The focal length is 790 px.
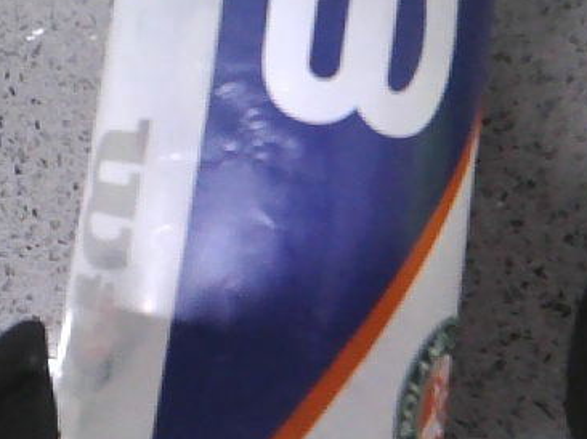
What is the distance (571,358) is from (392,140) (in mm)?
41

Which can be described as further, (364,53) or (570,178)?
(570,178)

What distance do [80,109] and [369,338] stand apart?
11.2 cm

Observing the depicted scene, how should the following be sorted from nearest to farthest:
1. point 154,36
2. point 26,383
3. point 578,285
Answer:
point 26,383 < point 154,36 < point 578,285

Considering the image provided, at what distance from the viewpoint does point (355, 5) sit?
0.12 meters

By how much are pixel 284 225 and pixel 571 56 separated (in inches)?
3.92

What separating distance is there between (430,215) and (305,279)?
24 mm

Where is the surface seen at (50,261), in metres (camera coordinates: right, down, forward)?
(-0.061, 0.011, 0.202)

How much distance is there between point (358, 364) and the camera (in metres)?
0.12

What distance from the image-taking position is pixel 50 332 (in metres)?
0.20

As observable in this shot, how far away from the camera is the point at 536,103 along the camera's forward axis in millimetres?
184

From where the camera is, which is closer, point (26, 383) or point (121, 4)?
point (26, 383)

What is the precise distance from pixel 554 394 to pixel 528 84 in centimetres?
7.1

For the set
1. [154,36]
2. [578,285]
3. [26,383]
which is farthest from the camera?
[578,285]

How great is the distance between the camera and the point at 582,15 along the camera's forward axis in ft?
0.60

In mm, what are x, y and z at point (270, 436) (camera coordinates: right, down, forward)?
(-3, 32, 121)

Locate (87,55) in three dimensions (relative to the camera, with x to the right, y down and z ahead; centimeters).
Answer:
(-5.3, -4.3, 20.2)

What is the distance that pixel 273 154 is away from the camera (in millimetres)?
120

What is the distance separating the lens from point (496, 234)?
185mm

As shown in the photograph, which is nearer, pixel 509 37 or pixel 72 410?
pixel 72 410

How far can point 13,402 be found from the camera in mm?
102

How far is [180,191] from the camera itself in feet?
0.41
